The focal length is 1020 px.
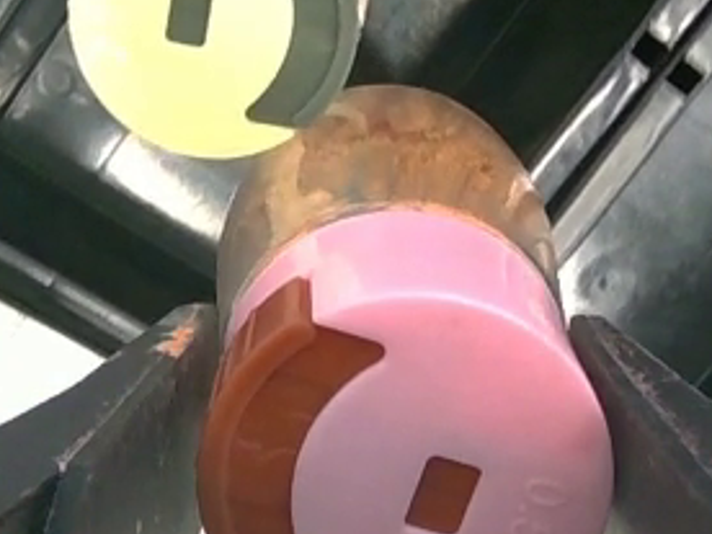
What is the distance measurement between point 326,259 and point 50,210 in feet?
0.545

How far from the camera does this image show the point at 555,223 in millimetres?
214

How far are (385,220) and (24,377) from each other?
0.673 ft

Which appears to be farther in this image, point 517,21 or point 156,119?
point 517,21

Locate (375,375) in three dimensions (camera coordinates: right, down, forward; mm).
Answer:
(2, 12, 113)

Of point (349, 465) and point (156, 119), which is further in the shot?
point (156, 119)

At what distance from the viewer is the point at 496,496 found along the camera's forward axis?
11.8 centimetres

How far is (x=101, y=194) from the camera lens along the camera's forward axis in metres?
0.285

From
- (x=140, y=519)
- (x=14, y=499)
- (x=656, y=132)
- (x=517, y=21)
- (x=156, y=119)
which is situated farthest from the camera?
(x=517, y=21)

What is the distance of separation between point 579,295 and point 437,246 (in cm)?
19.3

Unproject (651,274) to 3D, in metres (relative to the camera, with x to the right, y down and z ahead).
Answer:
(0.091, 0.002, 0.307)

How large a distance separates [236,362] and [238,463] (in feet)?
0.037

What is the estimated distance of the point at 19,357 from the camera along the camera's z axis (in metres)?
0.300

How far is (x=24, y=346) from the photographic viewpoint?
299 millimetres

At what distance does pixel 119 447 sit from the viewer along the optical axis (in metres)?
0.102

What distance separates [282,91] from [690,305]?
18.7 cm

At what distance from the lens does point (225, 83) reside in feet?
0.562

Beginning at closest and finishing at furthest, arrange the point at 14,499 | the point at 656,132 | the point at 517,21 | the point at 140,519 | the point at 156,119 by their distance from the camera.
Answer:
1. the point at 14,499
2. the point at 140,519
3. the point at 156,119
4. the point at 656,132
5. the point at 517,21

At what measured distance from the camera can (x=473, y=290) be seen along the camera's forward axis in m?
0.114

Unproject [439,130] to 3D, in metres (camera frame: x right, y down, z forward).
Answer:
(0.014, -0.022, 0.164)

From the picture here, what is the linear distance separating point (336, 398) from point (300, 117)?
0.070 metres

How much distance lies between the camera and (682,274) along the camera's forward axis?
0.308 metres

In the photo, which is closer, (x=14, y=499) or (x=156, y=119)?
(x=14, y=499)
